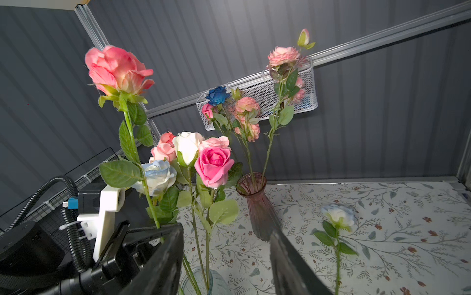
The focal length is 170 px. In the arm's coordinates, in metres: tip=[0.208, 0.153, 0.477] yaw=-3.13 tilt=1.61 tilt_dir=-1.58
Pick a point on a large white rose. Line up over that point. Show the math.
Large white rose: pixel (187, 141)
Spot straight below the gripper: below the image
Error right in the image ≈ -0.068 m
Error up in the image ≈ 0.191 m
Image right, in the arm's axes = (cos(yaw), sin(yaw)) = (cos(-3.13), sin(-3.13)) = (-1.000, -0.012)
Image up, in the arm's axes = (-sin(yaw), cos(yaw)) = (0.012, -1.000)
Move = error right × image right + error up × image up = -0.068 × (-1.000, -0.012) + 0.191 × (0.012, -1.000) = (0.070, -0.190) m
New position = tip + move = (0.208, 0.153) + (0.070, -0.190) = (0.278, -0.037) m
Length of the move = √(0.070² + (-0.190)²) = 0.202 m
Already lined up (within 0.02 m)? 0.202 ≥ 0.02, so no
